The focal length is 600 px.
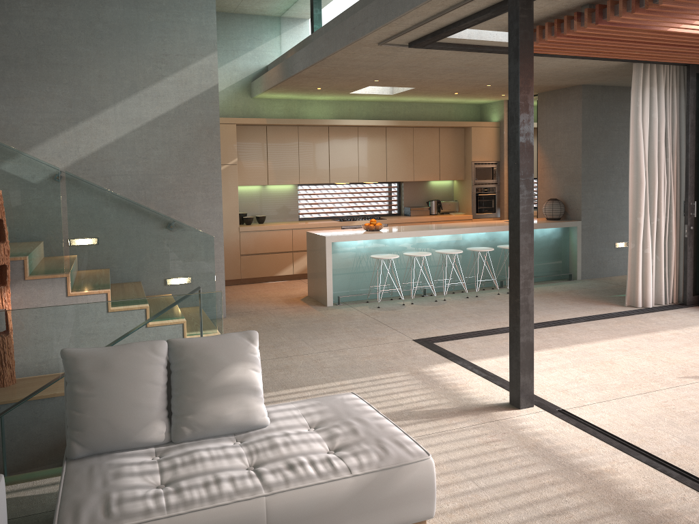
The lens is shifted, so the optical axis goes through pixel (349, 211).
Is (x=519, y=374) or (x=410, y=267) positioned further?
(x=410, y=267)

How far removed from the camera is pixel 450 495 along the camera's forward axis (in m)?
3.15

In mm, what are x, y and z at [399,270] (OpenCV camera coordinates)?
(685, 808, 8237)

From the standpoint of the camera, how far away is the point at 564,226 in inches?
356

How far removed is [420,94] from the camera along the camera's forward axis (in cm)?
981

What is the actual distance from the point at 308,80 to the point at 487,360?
14.6 feet

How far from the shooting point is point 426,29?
5.35 metres

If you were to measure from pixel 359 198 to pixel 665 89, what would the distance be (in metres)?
5.22

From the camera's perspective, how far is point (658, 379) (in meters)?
4.88

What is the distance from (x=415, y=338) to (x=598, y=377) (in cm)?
182

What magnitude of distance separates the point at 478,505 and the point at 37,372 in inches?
98.0

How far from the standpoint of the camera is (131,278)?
5539 millimetres

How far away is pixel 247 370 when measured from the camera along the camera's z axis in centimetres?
309

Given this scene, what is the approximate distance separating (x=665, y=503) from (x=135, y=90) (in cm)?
610

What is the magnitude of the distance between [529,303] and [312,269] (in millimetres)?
4335

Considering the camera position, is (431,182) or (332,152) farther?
(431,182)

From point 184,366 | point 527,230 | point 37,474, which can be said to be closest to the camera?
point 184,366

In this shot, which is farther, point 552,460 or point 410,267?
point 410,267

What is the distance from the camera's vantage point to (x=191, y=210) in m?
7.00

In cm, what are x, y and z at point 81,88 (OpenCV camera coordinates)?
(-289, -133, 651)

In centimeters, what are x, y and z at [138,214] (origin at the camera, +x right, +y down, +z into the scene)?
(-194, 3, 553)

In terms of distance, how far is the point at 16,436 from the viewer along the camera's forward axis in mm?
3344

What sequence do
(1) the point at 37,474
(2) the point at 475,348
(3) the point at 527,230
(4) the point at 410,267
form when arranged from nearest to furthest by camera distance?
(1) the point at 37,474 < (3) the point at 527,230 < (2) the point at 475,348 < (4) the point at 410,267
